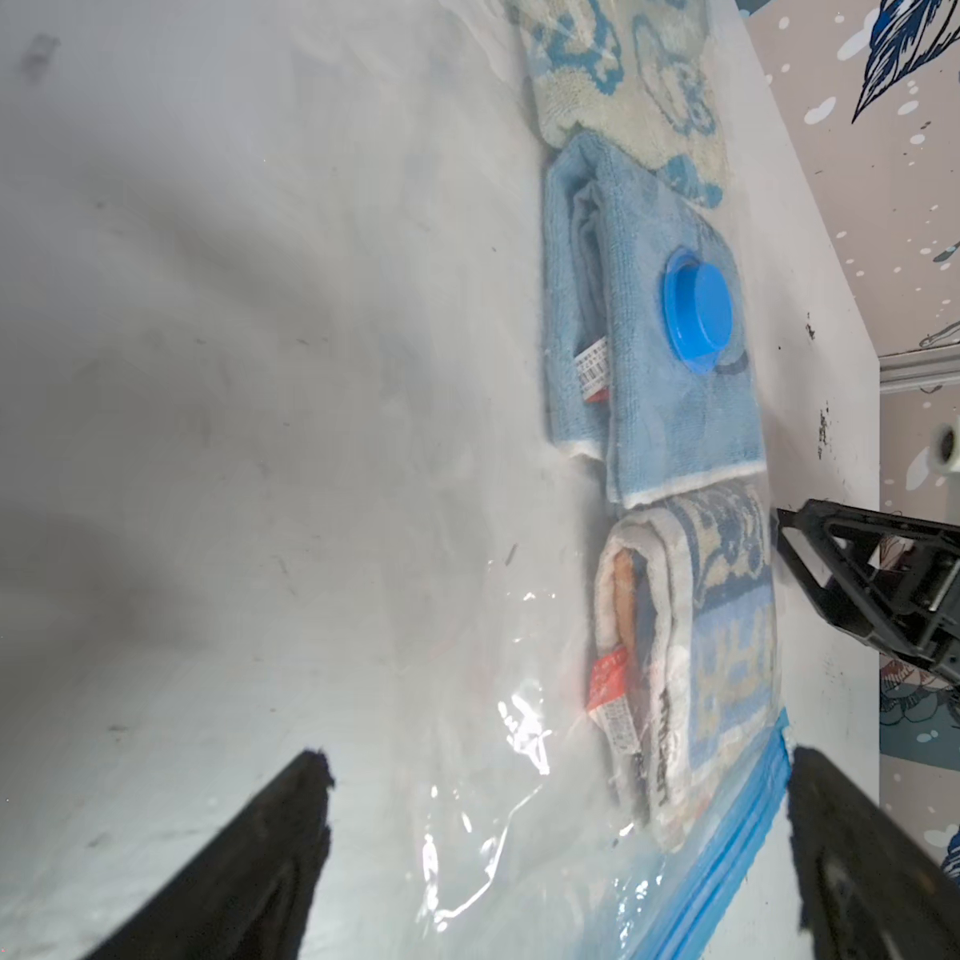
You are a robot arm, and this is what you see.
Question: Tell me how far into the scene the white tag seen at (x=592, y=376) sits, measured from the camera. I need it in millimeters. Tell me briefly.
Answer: Maybe 217 mm.

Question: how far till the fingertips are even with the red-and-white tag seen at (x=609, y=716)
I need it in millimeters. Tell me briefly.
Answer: Approx. 94 mm.

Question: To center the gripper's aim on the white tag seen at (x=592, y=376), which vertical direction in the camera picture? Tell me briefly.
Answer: I'd say up.

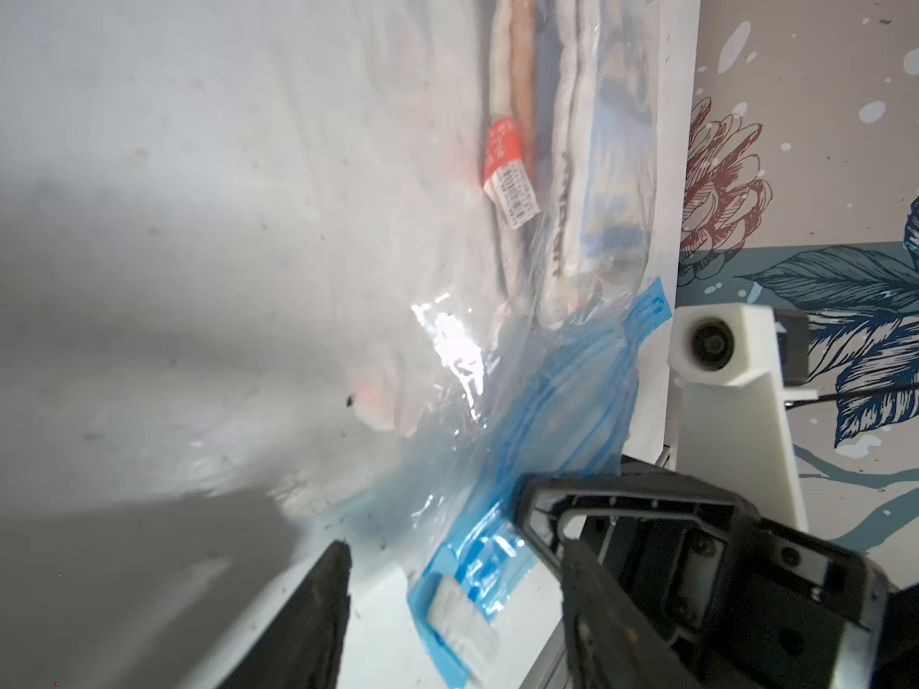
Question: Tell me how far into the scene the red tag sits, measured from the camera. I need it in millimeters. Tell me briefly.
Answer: Maybe 142 mm.

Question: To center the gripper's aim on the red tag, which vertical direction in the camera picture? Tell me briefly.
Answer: I'd say up.

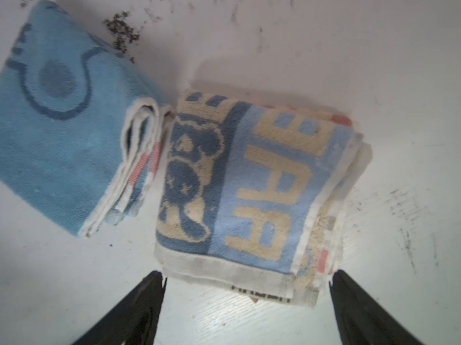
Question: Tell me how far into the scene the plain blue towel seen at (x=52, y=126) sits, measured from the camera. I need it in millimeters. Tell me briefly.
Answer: Maybe 149 mm.

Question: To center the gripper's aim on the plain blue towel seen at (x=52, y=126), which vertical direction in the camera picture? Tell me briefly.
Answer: I'd say up.

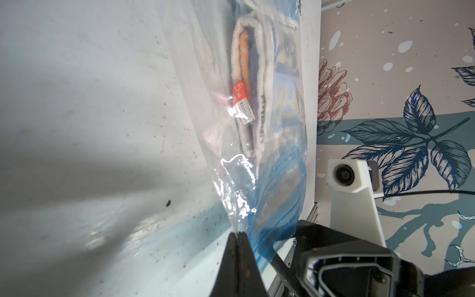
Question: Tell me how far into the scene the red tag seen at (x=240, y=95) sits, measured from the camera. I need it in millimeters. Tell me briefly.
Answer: Maybe 150 mm.

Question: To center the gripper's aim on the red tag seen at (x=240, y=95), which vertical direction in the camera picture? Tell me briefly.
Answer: I'd say up.

